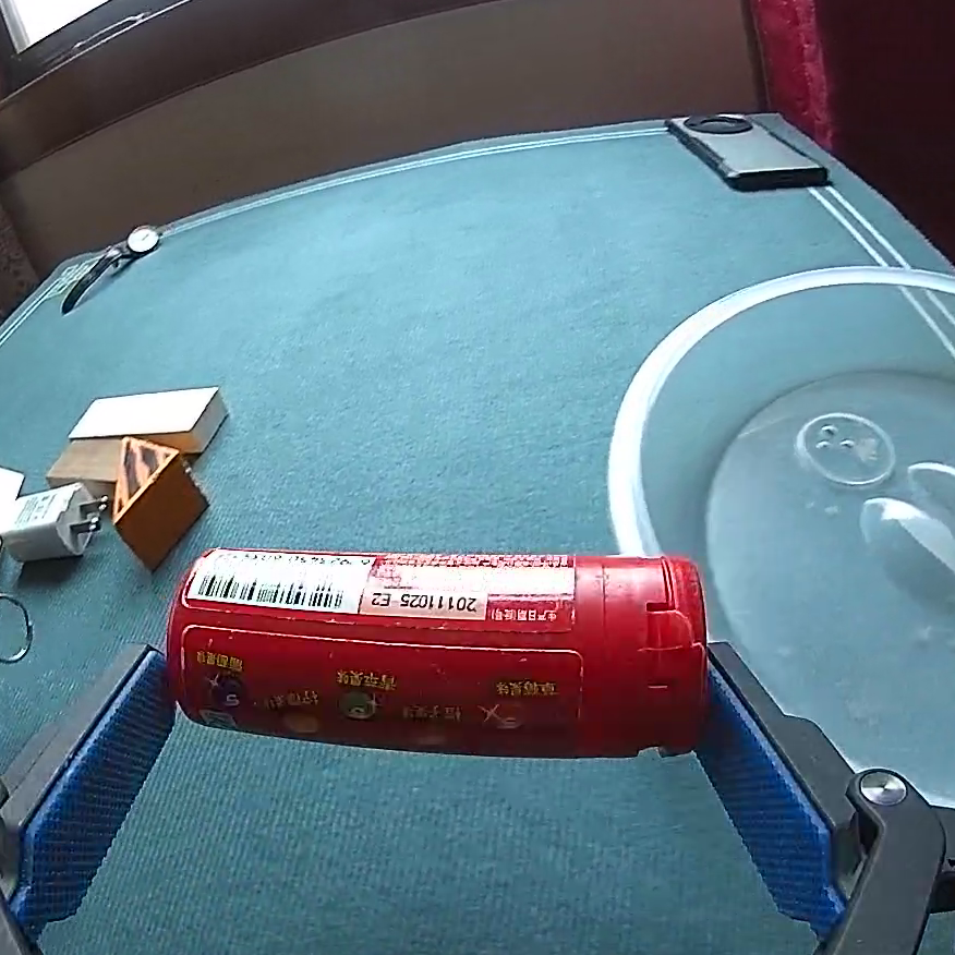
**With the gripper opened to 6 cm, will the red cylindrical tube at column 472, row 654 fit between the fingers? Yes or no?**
Yes.

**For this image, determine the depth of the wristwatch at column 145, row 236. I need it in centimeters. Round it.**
59

